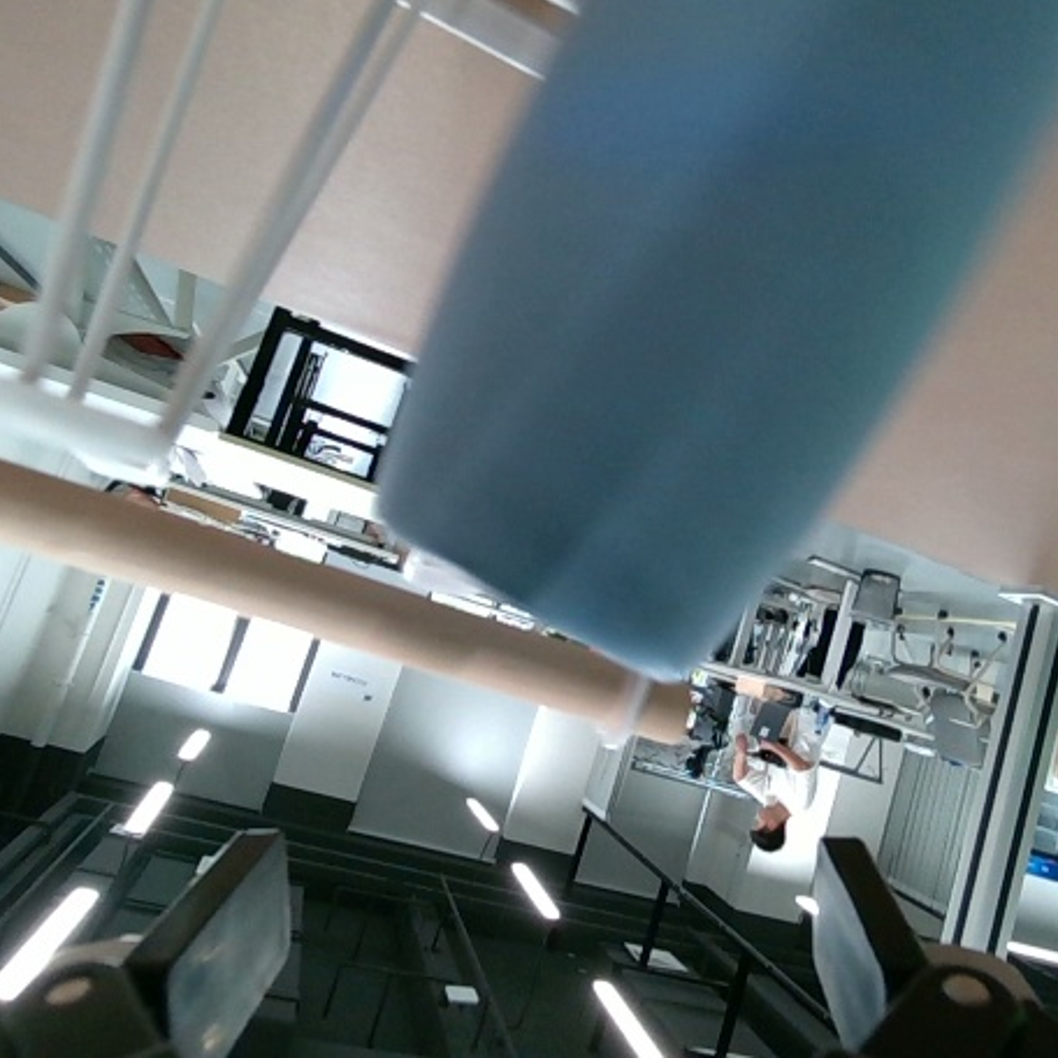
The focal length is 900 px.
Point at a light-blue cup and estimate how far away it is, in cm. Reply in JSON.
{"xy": [720, 267], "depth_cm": 13.2}
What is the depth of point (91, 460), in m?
0.161
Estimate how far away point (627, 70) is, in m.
0.140
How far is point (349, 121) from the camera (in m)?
0.266
